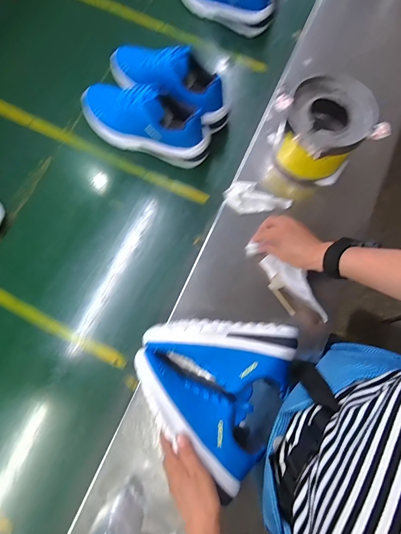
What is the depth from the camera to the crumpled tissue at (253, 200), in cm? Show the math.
Opposite edges: (226, 205), (291, 200)
Actual size across the line of sight: about 12.3 cm
Size in pixels = sqrt((291 - 226)^2 + (205 - 200)^2) = 65 px
Focal length: about 300 px
Depth = focal length * actual size / size in pixels = 300 * 12.3 / 65 = 56.8 cm
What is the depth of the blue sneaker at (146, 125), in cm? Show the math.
Opposite edges: (80, 100), (210, 141)
Actual size across the line of sight: about 26.4 cm
Size in pixels = sqrt((210 - 80)^2 + (141 - 100)^2) = 136 px
Depth = focal length * actual size / size in pixels = 300 * 26.4 / 136 = 58.2 cm
